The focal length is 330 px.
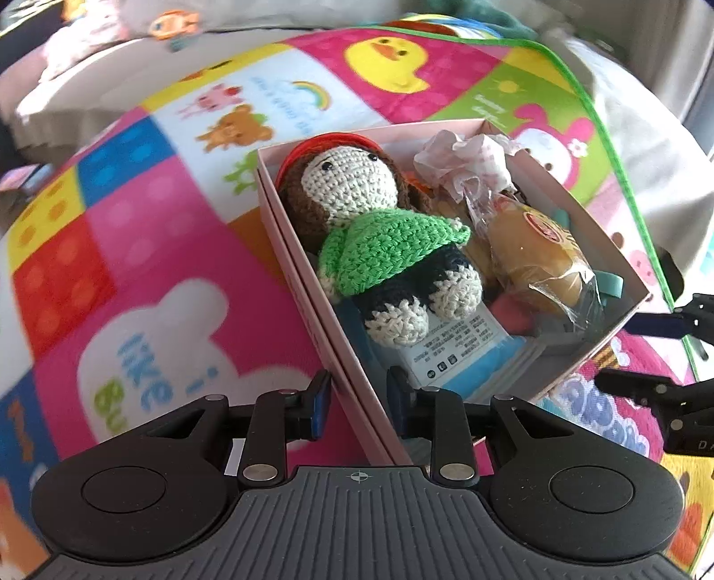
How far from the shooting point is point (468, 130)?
9.26 inches

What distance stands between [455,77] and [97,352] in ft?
1.542

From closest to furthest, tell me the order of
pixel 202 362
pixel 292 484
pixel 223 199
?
pixel 292 484
pixel 202 362
pixel 223 199

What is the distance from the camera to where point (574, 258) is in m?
0.153

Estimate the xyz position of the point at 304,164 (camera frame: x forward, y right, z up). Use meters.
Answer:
(0.167, -0.028, 0.069)

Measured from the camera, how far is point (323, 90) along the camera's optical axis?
32.1cm

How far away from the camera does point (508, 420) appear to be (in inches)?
3.09

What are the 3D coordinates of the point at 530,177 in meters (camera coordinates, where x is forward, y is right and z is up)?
(0.219, 0.131, 0.089)

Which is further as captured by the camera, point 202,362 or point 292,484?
point 202,362

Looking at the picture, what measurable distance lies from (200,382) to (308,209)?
4.61 inches

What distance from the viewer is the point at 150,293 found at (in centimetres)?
20.2

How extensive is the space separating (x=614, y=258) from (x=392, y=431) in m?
0.190

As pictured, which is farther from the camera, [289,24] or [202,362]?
[289,24]

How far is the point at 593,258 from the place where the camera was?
0.615 feet

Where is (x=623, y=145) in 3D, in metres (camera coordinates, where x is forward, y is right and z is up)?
(0.288, 0.332, 0.187)

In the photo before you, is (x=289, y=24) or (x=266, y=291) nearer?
(x=266, y=291)

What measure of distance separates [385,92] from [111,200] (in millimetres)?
314

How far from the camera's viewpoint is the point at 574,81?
0.909 ft

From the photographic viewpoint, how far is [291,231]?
0.150m

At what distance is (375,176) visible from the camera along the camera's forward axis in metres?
0.160

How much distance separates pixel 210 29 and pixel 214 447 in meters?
1.416

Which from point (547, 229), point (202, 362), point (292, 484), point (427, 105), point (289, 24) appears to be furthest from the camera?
point (289, 24)

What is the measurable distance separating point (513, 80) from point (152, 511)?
469 millimetres
